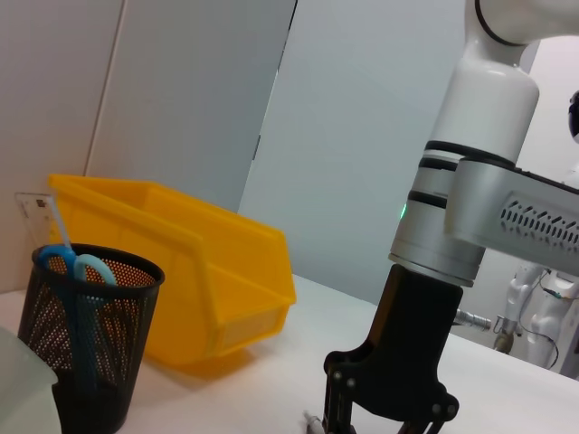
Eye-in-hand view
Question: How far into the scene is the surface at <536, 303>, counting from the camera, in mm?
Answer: I'd say 2162 mm.

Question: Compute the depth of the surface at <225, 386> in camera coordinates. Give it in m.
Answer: It's 0.468 m away.

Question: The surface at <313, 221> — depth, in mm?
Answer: 943 mm or so.

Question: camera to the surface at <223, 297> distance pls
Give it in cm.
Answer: It's about 57.3 cm away.

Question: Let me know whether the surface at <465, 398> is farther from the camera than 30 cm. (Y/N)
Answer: Y

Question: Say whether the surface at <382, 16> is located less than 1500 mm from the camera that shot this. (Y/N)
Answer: Y

